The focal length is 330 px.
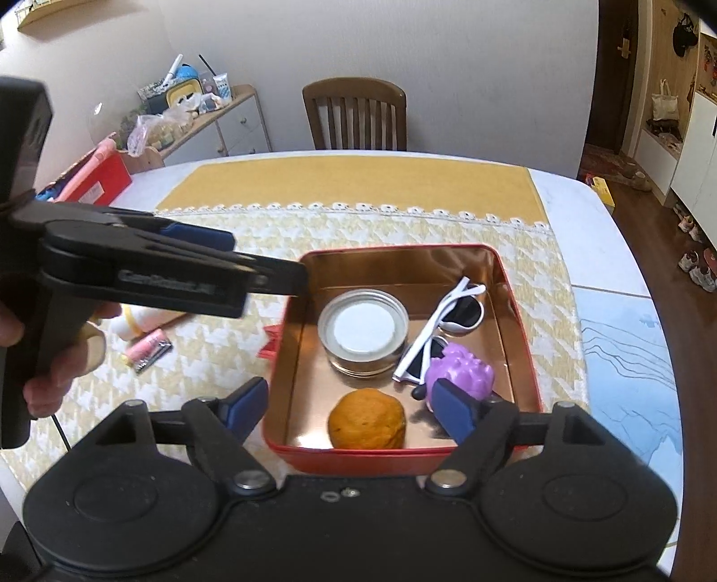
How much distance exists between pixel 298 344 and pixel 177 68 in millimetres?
1310

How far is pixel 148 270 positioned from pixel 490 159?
1311 millimetres

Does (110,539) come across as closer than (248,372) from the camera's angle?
Yes

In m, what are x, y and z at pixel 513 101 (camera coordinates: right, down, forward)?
(0.574, -0.721, 0.918)

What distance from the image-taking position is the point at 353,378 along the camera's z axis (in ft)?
0.920

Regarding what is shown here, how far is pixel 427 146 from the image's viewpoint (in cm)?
115.9

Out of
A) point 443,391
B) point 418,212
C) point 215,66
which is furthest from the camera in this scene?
point 215,66

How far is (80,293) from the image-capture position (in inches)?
3.29

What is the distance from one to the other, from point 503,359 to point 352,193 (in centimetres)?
32.4

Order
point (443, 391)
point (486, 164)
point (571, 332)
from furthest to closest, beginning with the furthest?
point (486, 164) → point (571, 332) → point (443, 391)

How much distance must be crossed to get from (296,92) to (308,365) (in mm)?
1190

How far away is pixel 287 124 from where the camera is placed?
1.204 meters

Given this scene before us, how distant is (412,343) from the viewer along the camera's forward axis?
28.0 cm

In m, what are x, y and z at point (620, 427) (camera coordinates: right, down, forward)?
(0.242, 0.110, 0.211)

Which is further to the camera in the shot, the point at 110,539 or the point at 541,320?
the point at 541,320

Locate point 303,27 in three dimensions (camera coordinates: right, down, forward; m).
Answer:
(-0.170, -0.975, 0.860)

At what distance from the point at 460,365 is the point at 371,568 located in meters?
0.199

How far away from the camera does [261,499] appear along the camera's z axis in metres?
0.051

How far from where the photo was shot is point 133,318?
31.9 cm

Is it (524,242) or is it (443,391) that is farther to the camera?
(524,242)

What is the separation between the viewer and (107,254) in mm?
86

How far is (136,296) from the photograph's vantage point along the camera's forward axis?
3.74 inches

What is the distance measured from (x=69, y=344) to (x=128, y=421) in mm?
97
